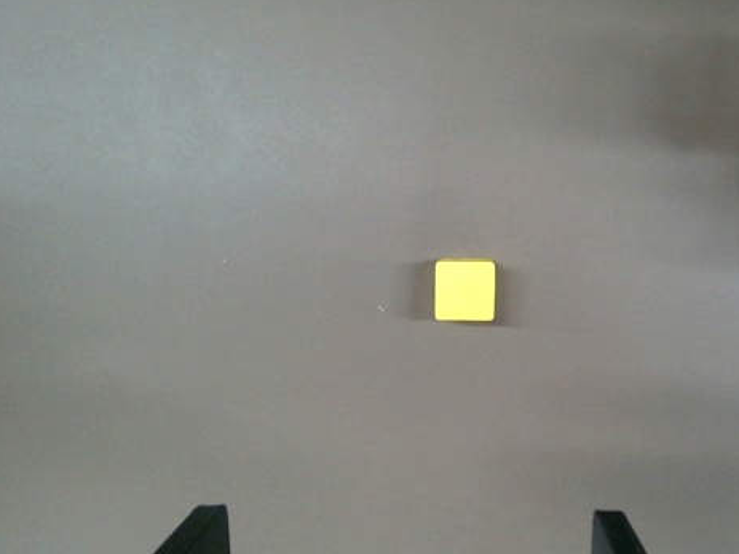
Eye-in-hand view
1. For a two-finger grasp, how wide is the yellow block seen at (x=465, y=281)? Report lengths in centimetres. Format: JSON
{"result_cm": 5}
